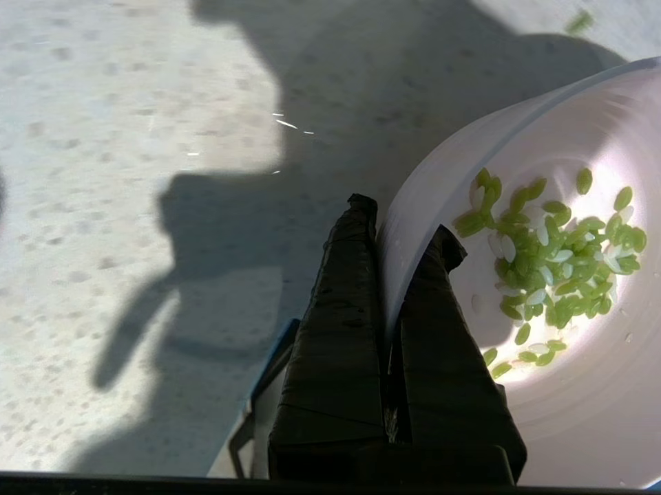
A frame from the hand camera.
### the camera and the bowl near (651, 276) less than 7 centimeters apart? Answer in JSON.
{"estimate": false}

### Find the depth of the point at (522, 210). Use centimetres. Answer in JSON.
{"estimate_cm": 15.0}

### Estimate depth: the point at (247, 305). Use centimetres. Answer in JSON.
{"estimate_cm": 16.3}

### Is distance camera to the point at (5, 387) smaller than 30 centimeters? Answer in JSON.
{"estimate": true}

